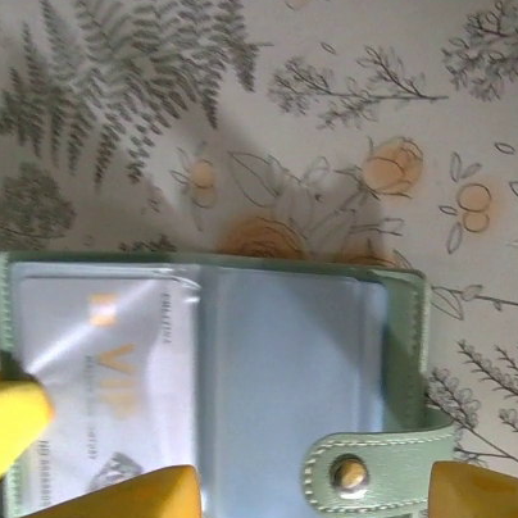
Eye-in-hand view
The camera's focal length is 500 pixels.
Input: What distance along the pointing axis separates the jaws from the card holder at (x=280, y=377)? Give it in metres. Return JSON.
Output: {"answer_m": 0.067}
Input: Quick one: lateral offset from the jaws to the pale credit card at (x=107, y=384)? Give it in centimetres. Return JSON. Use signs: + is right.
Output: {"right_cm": -7.2}
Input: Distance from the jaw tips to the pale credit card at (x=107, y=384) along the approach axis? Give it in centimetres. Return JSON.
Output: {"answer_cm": 7.9}
